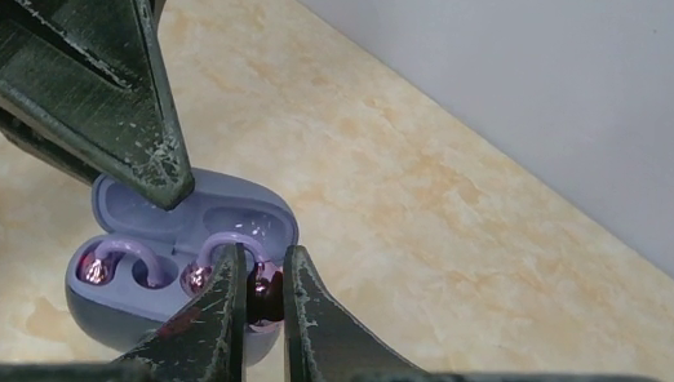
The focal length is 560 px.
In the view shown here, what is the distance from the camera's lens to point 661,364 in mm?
507

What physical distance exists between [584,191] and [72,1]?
0.55 meters

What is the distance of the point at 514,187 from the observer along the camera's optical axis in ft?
1.97

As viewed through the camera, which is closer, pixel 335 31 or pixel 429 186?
pixel 429 186

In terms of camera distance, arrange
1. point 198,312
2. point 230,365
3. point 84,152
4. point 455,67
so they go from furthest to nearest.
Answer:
point 455,67 → point 84,152 → point 198,312 → point 230,365

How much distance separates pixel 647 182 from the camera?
1.801 ft

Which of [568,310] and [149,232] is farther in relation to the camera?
[568,310]

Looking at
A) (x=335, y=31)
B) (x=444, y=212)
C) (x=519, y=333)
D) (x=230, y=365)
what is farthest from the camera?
(x=335, y=31)

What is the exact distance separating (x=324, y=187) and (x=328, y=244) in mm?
64

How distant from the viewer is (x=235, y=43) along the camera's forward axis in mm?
637

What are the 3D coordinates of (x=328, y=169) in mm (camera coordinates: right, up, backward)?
(-10, 21, -552)

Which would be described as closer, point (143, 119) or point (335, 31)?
point (143, 119)

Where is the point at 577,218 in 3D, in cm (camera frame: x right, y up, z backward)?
(24.4, -2.8, -59.4)

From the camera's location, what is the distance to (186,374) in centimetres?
6.9

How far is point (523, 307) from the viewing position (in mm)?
508

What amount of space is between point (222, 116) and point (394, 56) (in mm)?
228

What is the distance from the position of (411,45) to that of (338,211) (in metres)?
0.23

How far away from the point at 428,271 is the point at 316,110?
0.690 ft

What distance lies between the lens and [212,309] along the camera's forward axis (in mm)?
96

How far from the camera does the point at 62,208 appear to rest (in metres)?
0.45

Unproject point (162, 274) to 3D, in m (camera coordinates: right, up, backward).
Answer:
(-0.051, -0.024, -0.157)

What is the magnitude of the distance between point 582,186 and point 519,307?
163mm

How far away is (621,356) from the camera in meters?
0.50
